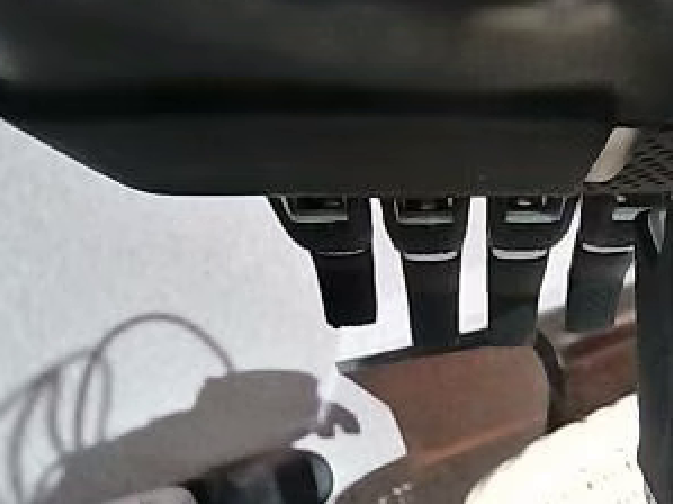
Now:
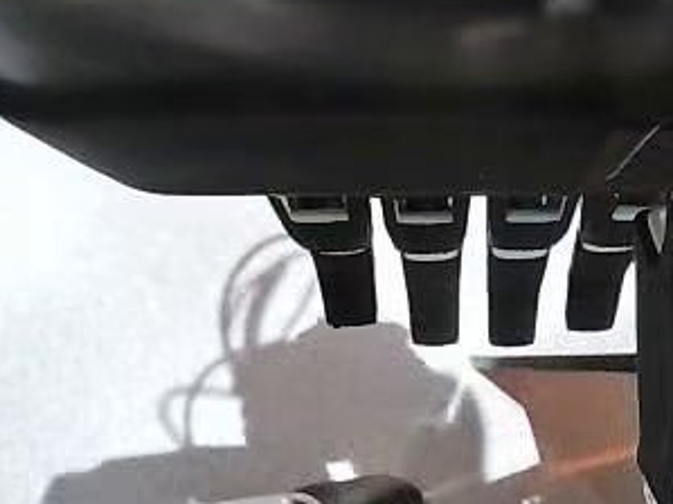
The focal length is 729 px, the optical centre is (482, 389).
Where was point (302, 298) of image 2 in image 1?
[169, 316]
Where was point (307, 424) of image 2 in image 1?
[182, 434]
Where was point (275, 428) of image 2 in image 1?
[151, 441]
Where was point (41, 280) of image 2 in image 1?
out of view
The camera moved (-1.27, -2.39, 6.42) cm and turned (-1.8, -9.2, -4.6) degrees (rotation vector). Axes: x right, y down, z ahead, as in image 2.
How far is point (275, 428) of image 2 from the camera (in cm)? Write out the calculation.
In image 1: (151, 441)
Lens distortion: small
Without the rotation = (151, 441) rotated by (1.8, 9.2, 4.6) degrees = (282, 395)
Shift in y = 395 - 428 = -33 px
Pixels from centre = 395 - 389 = 6 px
Depth = (focal length * move down - pixels from centre * move ahead) / shift = (729 * (-2.39) - 6 * 6.42) / (-33) = (-1742.31 - 38.52) / (-33) = -1780.83 / (-33) = 54.0 cm
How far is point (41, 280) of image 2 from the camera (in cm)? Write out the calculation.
In image 1: out of view, so can't triangulate
Depth: about 50.9 cm
